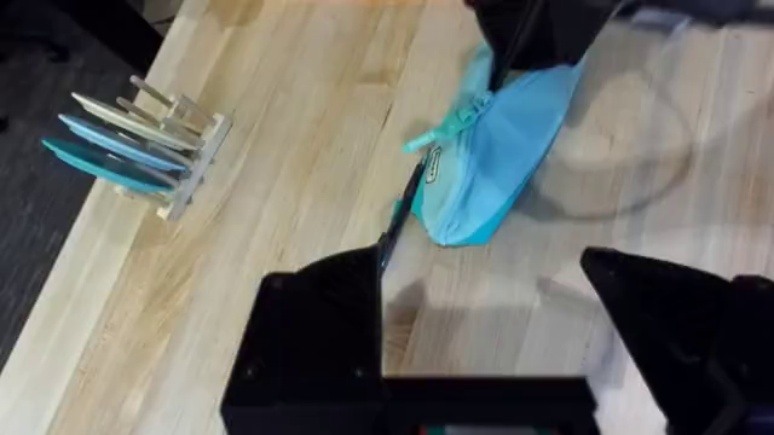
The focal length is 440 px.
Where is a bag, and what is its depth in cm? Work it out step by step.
Pixel: (492, 137)
Opposite edges: (425, 226), (525, 72)
Apparent size = √((525 − 425)² + (226 − 72)²) = 184 px
Physical size ≈ 14.3 cm
Depth = focal length × physical size ÷ apparent size = 440 × 14.3 ÷ 184 = 34.2 cm
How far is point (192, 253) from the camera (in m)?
0.458
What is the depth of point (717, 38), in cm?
39.8
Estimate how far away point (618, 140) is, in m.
0.393
